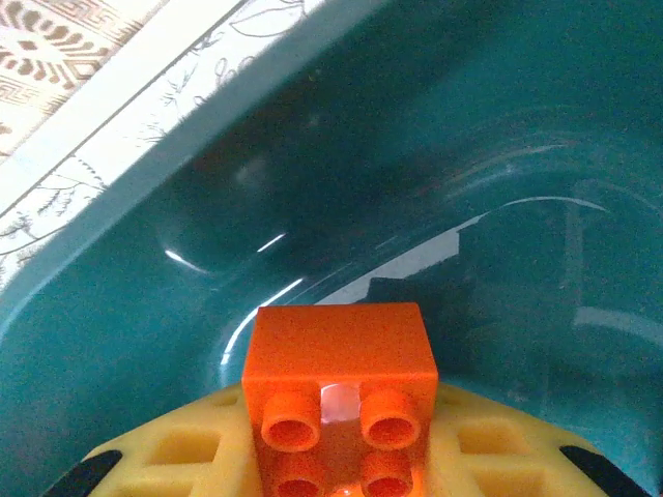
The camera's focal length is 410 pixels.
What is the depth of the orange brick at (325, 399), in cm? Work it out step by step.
Actual span: about 3.4 cm
Opposite edges: (246, 399), (434, 399)
Span in pixels = 434 - 246 = 188 px
Depth = focal length * actual span / span in pixels = 410 * 3.4 / 188 = 7.4 cm
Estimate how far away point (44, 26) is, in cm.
15.0
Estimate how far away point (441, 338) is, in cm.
10.4
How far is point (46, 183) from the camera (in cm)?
16.7
